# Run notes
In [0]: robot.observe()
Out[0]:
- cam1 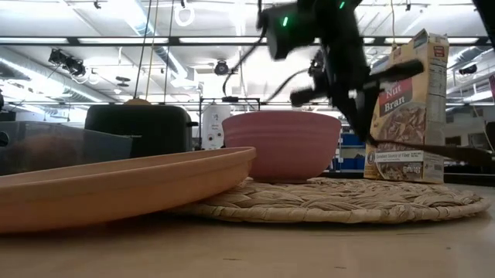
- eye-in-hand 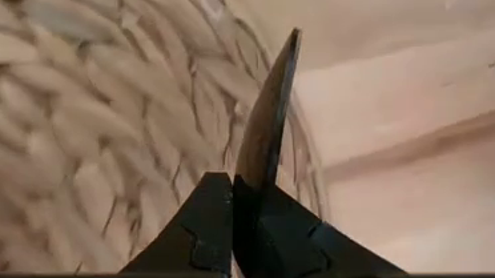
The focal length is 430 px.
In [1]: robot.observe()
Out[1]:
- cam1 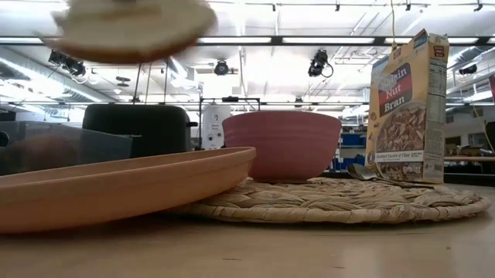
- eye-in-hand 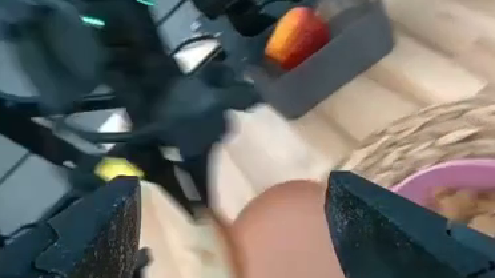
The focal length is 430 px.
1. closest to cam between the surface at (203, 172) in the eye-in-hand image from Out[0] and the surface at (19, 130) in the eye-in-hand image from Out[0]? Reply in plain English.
The surface at (19, 130) in the eye-in-hand image from Out[0] is closer to the camera.
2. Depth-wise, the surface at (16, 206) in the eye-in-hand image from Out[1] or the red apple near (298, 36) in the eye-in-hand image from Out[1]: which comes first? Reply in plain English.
The red apple near (298, 36) in the eye-in-hand image from Out[1] is the nearer one.
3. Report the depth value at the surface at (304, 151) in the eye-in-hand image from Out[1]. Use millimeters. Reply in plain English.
564 mm or so.
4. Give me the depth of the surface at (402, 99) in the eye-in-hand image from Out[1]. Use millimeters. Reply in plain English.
The surface at (402, 99) in the eye-in-hand image from Out[1] sits about 526 mm away.
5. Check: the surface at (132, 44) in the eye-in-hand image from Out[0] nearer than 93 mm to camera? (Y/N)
N.
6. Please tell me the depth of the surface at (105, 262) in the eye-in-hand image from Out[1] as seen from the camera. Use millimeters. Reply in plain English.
It's about 75 mm away.
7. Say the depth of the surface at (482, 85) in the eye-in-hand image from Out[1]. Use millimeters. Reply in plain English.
I'd estimate 483 mm.
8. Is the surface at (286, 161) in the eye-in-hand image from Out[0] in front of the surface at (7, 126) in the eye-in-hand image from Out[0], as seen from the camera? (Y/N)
N.
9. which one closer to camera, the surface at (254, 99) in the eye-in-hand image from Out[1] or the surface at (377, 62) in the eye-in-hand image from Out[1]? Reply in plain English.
The surface at (254, 99) in the eye-in-hand image from Out[1] is closer to the camera.
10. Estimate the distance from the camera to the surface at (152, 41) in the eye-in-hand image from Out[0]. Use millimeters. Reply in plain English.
The camera is 155 mm from the surface at (152, 41) in the eye-in-hand image from Out[0].
